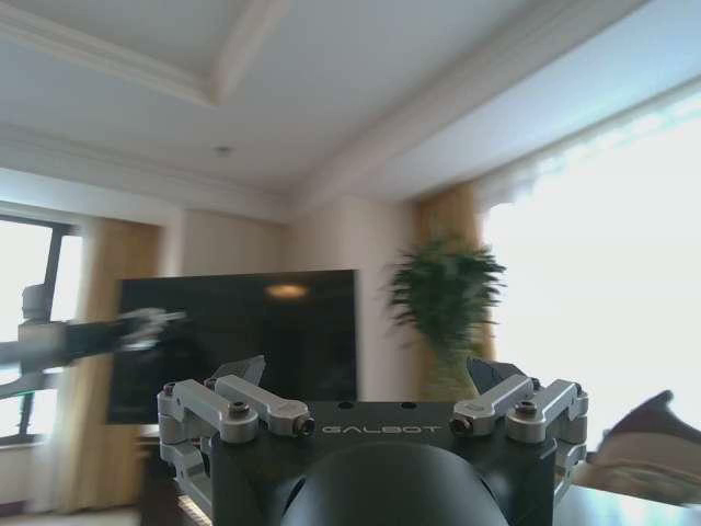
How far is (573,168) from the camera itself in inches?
98.23

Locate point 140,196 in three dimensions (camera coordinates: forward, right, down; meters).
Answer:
(2.967, -1.428, -0.481)

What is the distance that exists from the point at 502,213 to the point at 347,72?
1.386 m

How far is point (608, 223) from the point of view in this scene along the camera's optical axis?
229.8cm

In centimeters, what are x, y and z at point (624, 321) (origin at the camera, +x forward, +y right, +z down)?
(216.7, 141.7, 28.4)

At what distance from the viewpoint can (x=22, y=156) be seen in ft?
8.350

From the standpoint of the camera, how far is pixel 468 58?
80.98 inches

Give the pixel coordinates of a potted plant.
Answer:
(445, 311)

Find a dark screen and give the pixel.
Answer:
(237, 340)

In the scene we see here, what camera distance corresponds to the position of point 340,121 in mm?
2611

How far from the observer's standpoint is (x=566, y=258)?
8.048 feet

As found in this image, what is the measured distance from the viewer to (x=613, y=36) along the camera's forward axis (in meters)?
1.676

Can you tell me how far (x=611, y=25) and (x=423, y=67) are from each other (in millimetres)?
839

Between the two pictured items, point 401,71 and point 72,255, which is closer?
point 401,71

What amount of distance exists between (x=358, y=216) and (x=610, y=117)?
1.659 m

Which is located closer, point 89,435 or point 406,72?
point 406,72

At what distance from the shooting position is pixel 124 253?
341.2cm

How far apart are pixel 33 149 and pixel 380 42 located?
7.125 ft

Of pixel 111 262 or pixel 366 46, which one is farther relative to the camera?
pixel 111 262
